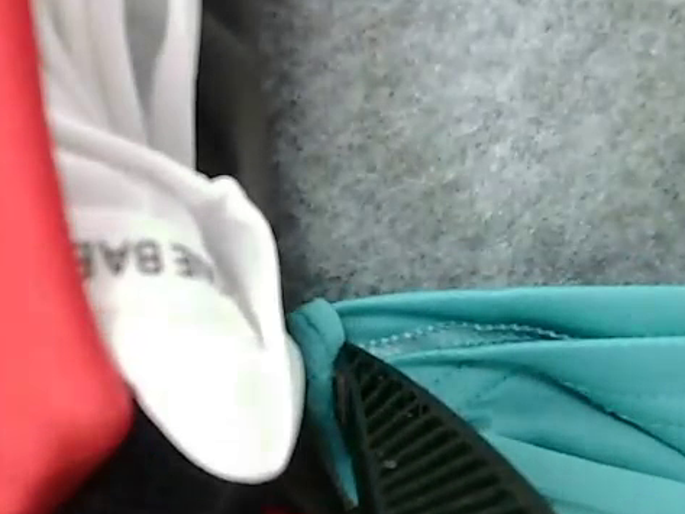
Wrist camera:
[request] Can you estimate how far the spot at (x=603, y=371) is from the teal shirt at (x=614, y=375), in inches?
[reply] Around 0.1 in.
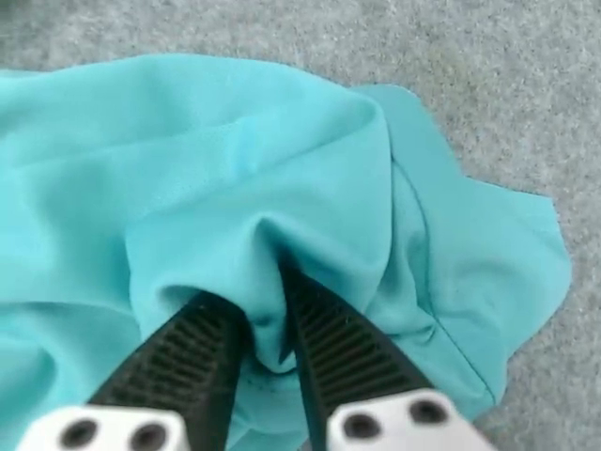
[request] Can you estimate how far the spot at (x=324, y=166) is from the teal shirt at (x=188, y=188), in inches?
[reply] Around 1.8 in.
